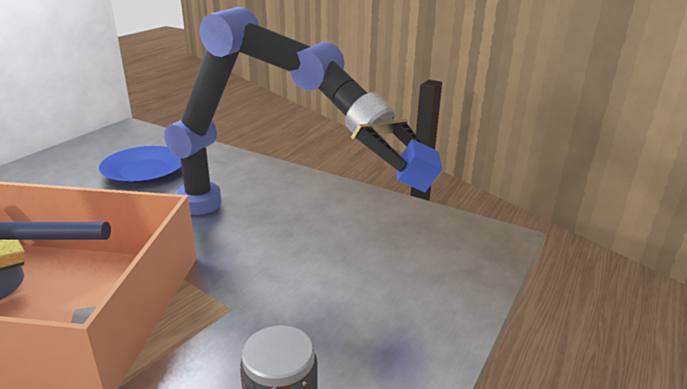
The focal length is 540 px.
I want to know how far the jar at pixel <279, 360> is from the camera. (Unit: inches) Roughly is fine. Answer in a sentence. I'd estimate 21 in.
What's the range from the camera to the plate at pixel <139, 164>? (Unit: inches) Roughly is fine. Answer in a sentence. The camera is 47 in from the plate at pixel <139, 164>.
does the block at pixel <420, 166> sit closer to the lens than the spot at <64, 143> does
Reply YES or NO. YES
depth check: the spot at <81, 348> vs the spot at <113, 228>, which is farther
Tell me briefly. The spot at <113, 228>, I'd say.
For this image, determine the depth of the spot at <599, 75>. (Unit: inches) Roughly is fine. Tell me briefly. Maybe 90 in.
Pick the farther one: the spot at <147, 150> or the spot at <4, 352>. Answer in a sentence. The spot at <147, 150> is further.
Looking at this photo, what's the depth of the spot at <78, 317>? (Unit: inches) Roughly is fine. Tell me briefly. Looks like 28 in.
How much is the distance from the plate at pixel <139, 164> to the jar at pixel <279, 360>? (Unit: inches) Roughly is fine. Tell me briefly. Best guess: 32 in.
